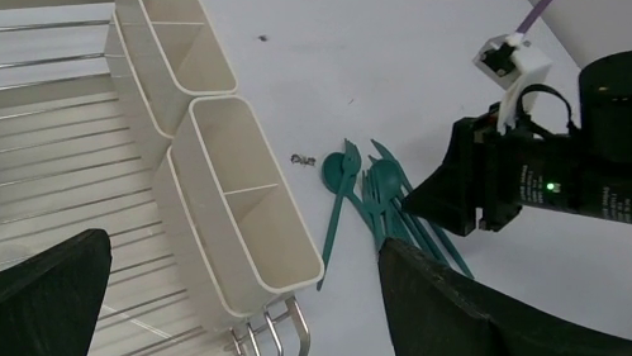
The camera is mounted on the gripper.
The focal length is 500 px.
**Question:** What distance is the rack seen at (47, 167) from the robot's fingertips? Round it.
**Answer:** 0.33 m

